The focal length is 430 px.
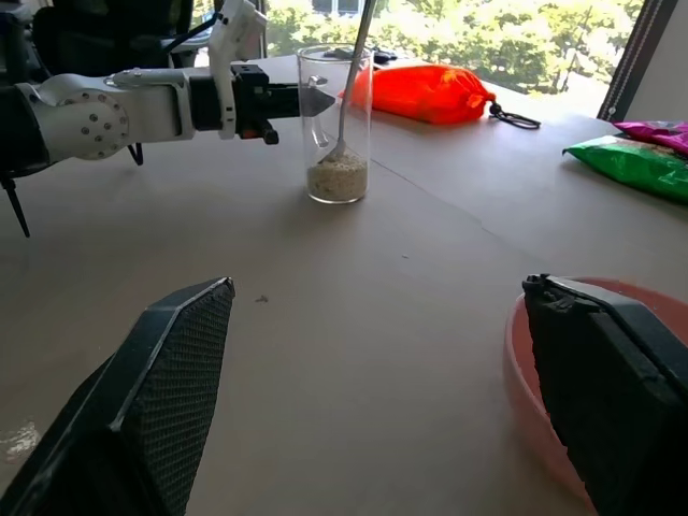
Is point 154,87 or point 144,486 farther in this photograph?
point 154,87

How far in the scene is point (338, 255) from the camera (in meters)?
0.35

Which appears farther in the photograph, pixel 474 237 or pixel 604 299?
pixel 474 237

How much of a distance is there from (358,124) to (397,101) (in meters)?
0.25

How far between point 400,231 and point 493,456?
210 mm

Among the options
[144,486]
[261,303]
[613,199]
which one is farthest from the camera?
[613,199]

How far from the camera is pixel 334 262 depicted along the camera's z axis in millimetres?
341

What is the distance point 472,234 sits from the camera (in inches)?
14.80

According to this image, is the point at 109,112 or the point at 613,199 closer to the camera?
the point at 109,112

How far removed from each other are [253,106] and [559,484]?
1.147 ft

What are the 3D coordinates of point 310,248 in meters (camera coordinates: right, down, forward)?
(-0.028, -0.020, 0.356)

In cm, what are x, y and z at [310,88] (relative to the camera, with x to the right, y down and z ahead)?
(-2.7, -15.0, 34.3)

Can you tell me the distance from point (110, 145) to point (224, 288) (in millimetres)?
305

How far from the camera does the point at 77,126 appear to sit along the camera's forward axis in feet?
1.02

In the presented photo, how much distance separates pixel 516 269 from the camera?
338mm

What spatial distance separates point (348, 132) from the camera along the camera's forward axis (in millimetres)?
362

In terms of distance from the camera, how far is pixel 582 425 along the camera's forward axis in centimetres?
7.6

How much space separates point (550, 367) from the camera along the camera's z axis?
8.6cm

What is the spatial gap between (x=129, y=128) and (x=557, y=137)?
519 millimetres

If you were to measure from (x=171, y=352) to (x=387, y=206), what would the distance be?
1.167 feet

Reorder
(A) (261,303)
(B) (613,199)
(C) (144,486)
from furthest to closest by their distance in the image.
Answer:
1. (B) (613,199)
2. (A) (261,303)
3. (C) (144,486)

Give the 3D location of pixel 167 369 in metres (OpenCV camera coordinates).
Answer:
(-0.028, 0.015, 0.067)

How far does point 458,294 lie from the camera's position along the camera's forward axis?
1.025 feet
